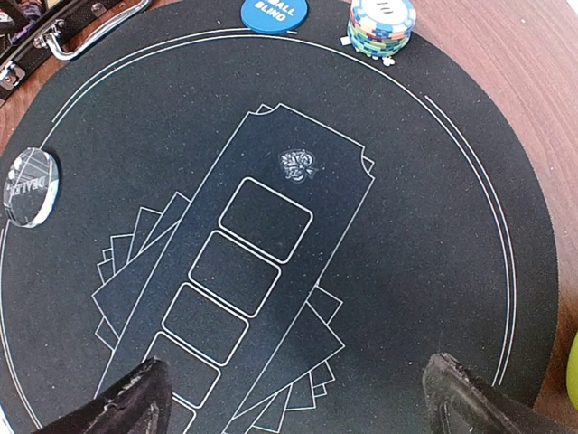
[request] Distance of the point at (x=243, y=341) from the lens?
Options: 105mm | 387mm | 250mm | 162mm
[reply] 162mm
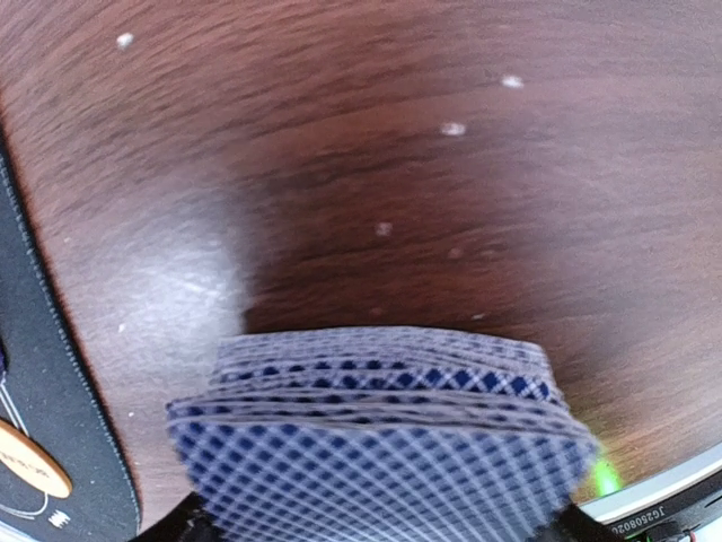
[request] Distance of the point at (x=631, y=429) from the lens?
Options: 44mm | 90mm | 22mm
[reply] 90mm
